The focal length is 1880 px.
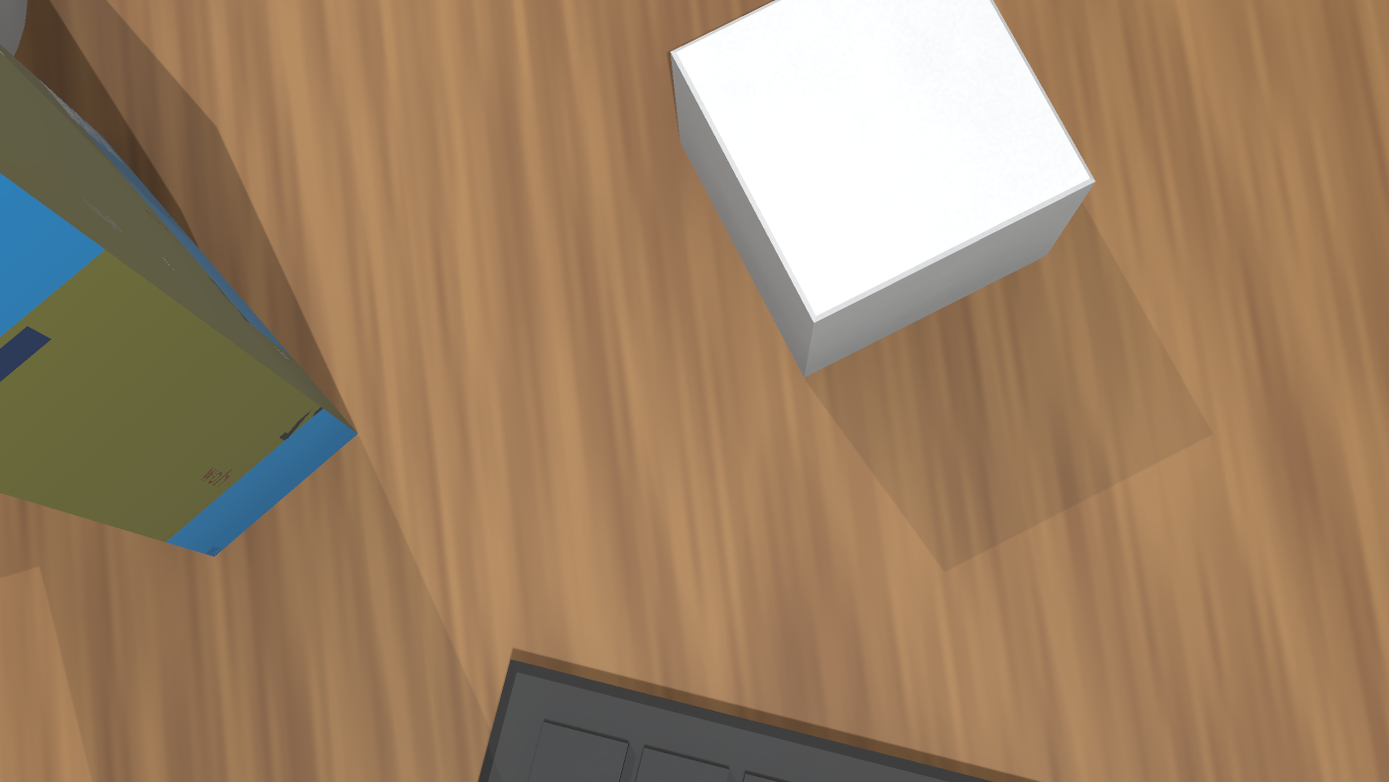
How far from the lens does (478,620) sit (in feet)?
1.197

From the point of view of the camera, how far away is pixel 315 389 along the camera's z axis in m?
0.363

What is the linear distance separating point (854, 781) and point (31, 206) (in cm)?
19.6

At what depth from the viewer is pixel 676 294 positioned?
0.375 metres

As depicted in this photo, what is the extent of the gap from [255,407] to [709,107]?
3.63 inches

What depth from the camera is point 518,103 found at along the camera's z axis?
0.382 meters

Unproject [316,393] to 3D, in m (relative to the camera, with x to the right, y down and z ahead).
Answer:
(-0.071, 0.000, 0.356)

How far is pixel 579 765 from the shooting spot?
343mm

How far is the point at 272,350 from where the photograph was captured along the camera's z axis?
1.113 ft

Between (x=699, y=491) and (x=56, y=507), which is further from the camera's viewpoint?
(x=699, y=491)

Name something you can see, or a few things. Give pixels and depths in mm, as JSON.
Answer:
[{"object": "cube", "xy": [874, 160], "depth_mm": 322}]

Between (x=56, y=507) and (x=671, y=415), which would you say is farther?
(x=671, y=415)

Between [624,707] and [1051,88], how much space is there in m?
0.150

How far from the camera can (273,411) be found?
12.62 inches

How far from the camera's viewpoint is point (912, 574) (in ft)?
1.195

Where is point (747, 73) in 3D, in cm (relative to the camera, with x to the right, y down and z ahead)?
(0.9, -5.5, 32.6)

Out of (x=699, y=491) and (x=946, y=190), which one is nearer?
(x=946, y=190)

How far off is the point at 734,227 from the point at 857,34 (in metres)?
0.051
